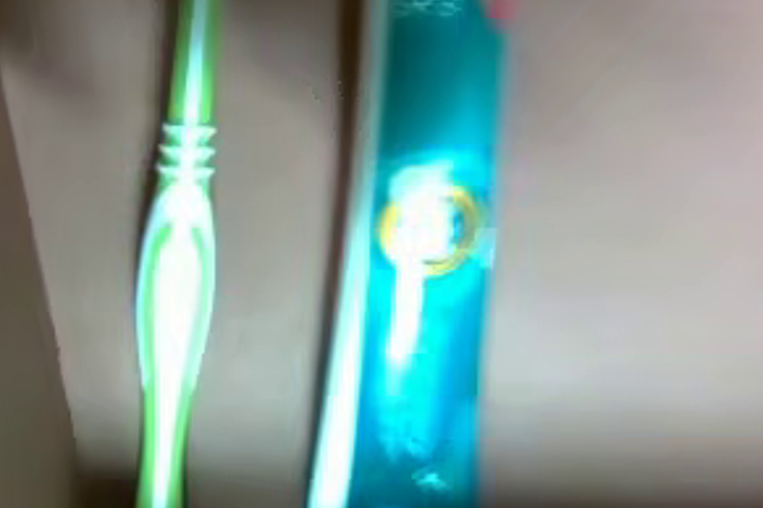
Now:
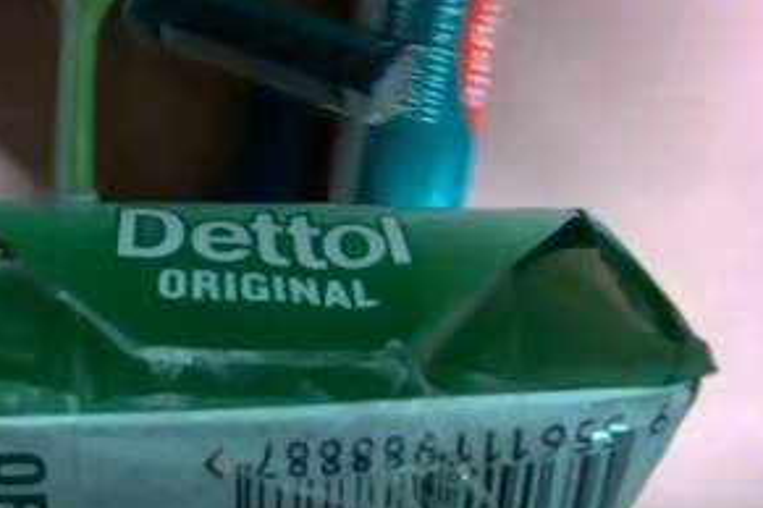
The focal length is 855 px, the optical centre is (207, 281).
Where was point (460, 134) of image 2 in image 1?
[484, 31]
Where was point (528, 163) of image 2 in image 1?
[570, 56]
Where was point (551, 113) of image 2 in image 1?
[590, 1]
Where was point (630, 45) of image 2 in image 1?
out of view
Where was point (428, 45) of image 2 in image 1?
out of view
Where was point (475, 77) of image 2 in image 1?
out of view
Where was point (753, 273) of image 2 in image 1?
out of view
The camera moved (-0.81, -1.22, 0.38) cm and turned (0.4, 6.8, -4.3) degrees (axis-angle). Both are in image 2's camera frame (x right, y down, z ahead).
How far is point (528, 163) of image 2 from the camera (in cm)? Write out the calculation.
In image 1: (570, 56)
Lens distortion: small
Without the rotation = (570, 56) rotated by (-0.4, -6.8, 4.3) degrees = (470, 95)
Shift in y = 95 − 163 = -68 px
Pixels from centre = 95 − 281 = -186 px
Depth = (focal length × move down − pixels from centre × move ahead) ÷ shift = (855 × (-1.22) − (-186) × 0.38) ÷ (-68) = (-1043.1 − (-70.68)) ÷ (-68) = -972.42 ÷ (-68) = 14.3 cm
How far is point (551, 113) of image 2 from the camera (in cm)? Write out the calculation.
In image 1: (590, 1)
Lens distortion: small
Without the rotation = (590, 1) rotated by (-0.4, -6.8, 4.3) degrees = (492, 44)
Shift in y = 44 − 113 = -69 px
Pixels from centre = 44 − 281 = -237 px
Depth = (focal length × move down − pixels from centre × move ahead) ÷ shift = (855 × (-1.22) − (-237) × 0.38) ÷ (-69) = (-1043.1 − (-90.06)) ÷ (-69) = -953.04 ÷ (-69) = 13.8 cm
